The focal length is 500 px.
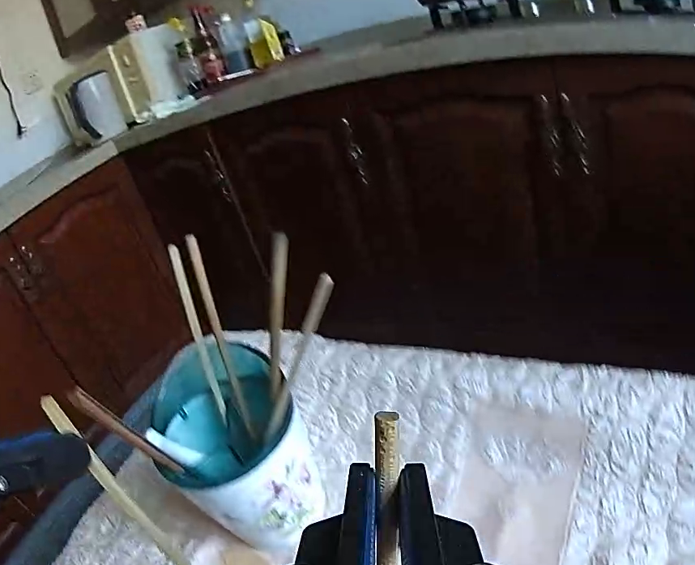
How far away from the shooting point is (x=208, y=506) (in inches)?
12.95

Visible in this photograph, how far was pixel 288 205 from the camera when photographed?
1.18m

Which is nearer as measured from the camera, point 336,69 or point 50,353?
point 336,69

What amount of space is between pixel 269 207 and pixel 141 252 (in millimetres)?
484

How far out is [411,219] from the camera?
1045mm

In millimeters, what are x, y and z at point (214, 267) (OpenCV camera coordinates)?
(-391, -51, 1441)

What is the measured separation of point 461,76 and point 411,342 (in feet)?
2.23

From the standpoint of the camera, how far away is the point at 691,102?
636 mm

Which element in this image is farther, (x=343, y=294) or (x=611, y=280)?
(x=343, y=294)

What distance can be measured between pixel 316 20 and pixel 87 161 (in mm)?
803

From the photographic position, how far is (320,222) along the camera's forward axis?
1.16 metres

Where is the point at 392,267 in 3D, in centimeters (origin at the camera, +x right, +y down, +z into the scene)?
(10.2, -3.4, 114.6)

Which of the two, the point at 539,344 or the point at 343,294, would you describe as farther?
the point at 343,294

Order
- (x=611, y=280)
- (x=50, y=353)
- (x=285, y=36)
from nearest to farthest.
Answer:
(x=611, y=280) → (x=50, y=353) → (x=285, y=36)

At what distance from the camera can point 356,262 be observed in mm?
1185

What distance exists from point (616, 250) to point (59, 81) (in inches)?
71.73

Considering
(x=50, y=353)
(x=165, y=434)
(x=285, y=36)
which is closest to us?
(x=165, y=434)

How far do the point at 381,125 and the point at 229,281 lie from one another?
0.71m

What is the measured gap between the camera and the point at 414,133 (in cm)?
93.0

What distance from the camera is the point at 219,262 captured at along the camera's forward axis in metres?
1.42

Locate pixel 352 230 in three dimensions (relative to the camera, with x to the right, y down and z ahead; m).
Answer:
(0.011, -0.118, 1.138)

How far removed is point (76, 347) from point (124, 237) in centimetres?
34.6

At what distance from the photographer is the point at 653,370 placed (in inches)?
37.08
